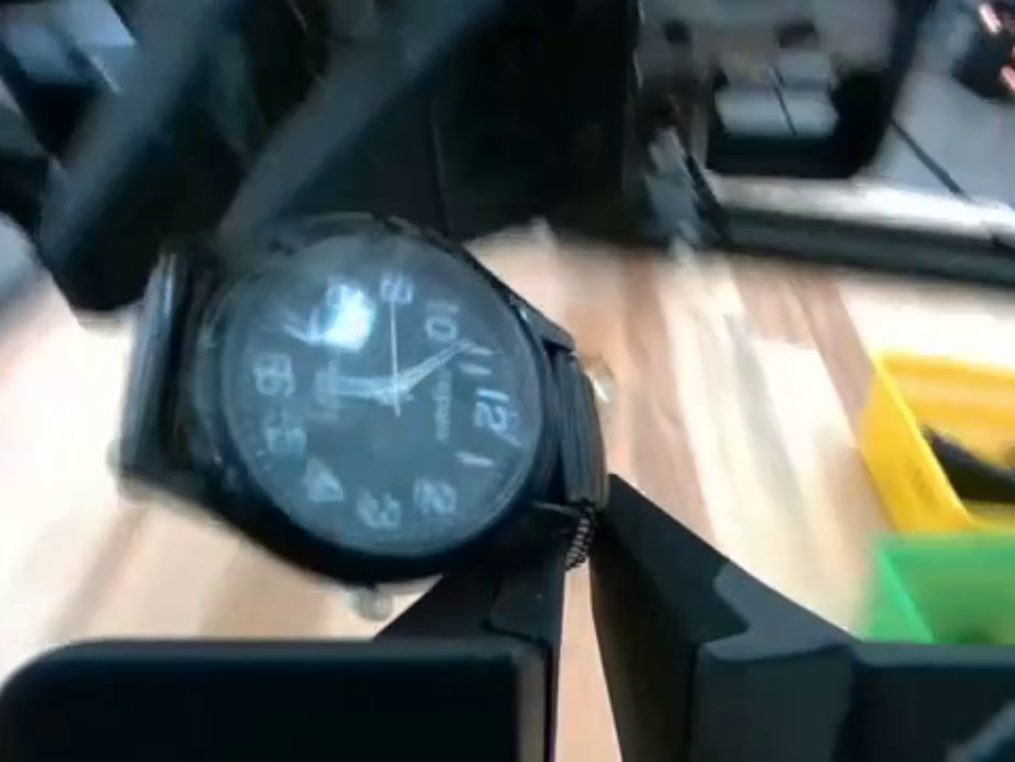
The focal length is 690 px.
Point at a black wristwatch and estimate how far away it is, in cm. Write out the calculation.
Pixel: (362, 411)
Endpoints: (362, 216), (362, 583)
Size in the image = 583 - 216 = 367 px
Actual size ≈ 4.2 cm
Distance from the camera = focal length * actual size / size in the image = 690 * 4.2 / 367 = 7.9 cm
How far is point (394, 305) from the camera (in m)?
0.081
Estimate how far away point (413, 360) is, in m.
0.081
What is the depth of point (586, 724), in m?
0.258
